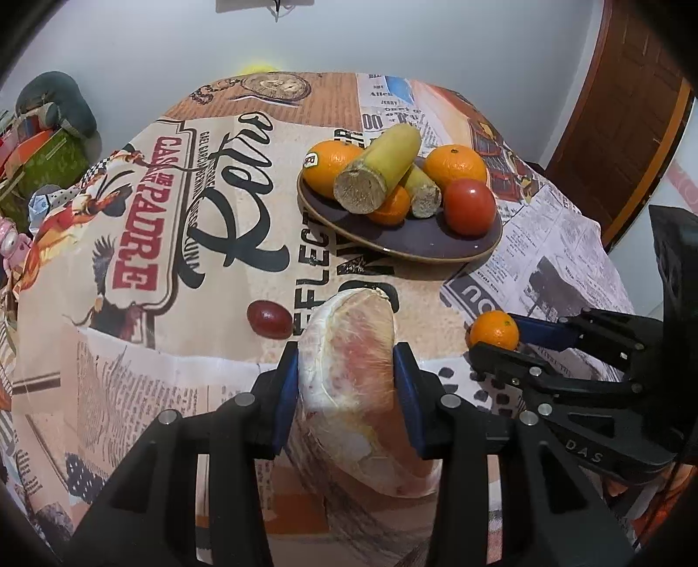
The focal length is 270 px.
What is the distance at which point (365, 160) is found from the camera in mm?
151

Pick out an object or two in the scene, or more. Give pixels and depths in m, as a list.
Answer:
- pomelo wedge (354, 371): 0.102 m

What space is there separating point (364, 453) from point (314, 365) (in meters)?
0.042

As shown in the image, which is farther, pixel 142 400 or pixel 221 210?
pixel 221 210

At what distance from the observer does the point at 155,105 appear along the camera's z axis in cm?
78.5

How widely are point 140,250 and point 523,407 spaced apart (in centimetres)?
29.9

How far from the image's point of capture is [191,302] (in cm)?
15.9

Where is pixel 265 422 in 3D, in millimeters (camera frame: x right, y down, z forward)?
(-25, 42, 69)

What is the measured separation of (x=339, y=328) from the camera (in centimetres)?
10.9

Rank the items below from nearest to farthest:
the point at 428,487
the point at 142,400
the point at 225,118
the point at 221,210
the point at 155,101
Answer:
the point at 428,487 < the point at 142,400 < the point at 221,210 < the point at 225,118 < the point at 155,101

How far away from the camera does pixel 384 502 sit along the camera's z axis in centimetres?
9.7

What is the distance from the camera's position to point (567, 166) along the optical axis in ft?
4.581

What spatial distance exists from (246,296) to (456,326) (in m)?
0.141

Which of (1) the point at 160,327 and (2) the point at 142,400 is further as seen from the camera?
(1) the point at 160,327

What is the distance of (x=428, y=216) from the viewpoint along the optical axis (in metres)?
0.227

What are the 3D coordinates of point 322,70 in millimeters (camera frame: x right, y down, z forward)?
(-122, -953, 934)

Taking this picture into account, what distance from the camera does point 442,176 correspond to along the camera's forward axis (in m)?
0.225

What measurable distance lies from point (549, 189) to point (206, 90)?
586 millimetres
